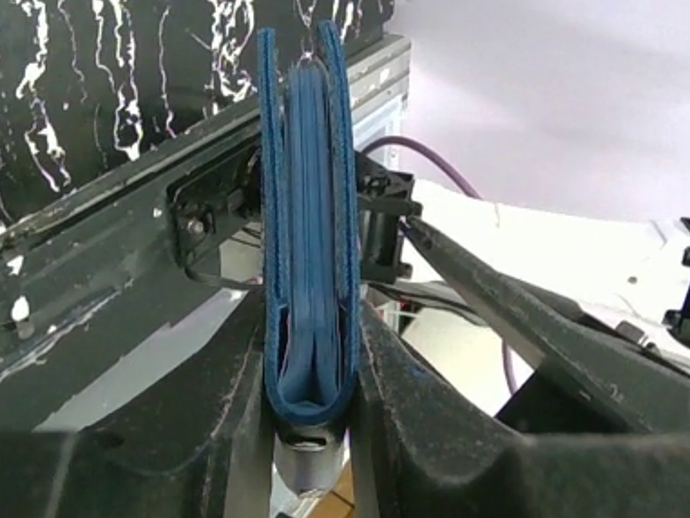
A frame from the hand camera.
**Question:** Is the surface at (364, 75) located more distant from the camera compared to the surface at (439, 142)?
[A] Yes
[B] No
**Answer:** [B]

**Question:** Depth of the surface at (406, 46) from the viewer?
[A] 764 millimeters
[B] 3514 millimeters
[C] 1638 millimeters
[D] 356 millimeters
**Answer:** [A]

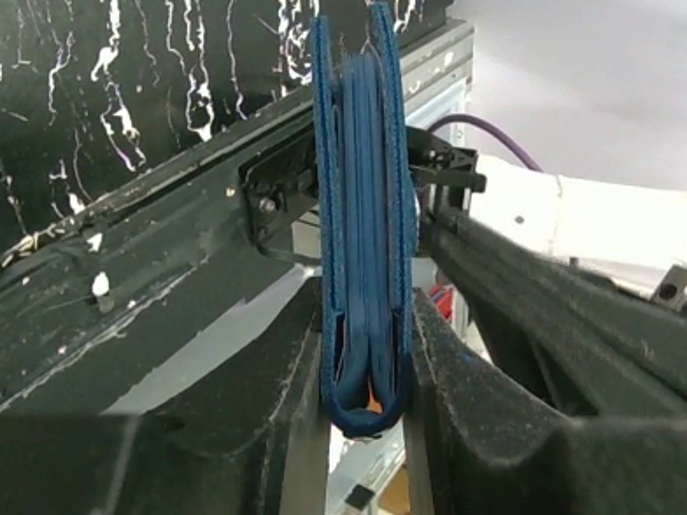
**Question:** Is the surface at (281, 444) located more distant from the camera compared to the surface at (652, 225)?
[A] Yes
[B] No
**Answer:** [B]

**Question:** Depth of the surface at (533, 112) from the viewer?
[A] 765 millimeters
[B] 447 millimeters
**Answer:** [A]

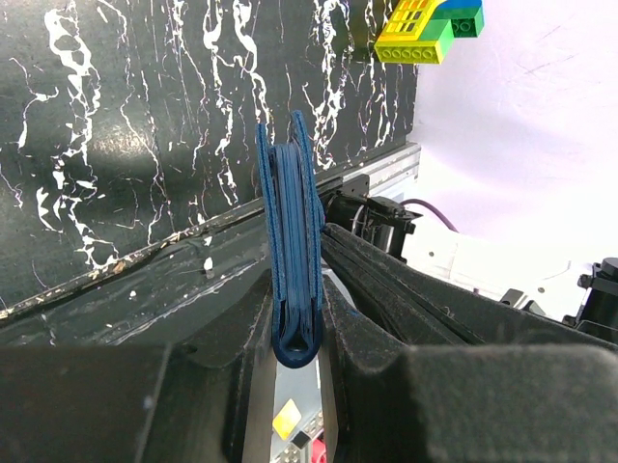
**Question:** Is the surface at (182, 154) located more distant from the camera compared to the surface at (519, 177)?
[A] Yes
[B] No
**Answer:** [B]

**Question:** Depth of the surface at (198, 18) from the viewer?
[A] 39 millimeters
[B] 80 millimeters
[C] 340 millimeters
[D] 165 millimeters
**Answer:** [C]

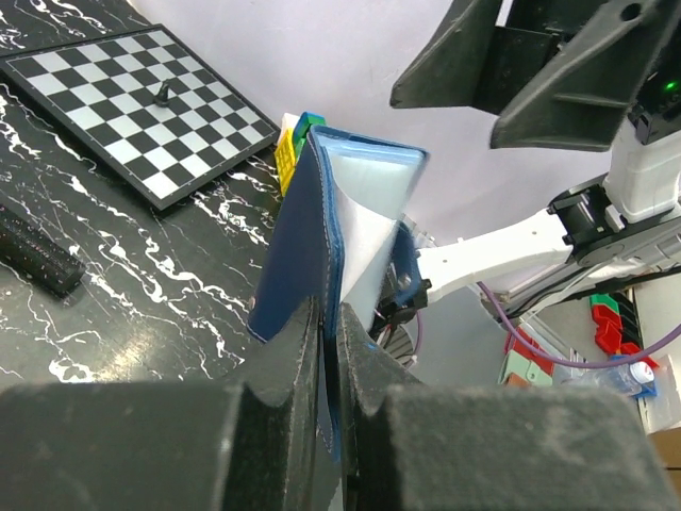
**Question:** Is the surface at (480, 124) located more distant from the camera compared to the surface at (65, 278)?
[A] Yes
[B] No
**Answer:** [A]

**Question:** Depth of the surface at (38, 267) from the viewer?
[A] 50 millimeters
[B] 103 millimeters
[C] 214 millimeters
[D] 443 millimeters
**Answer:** [D]

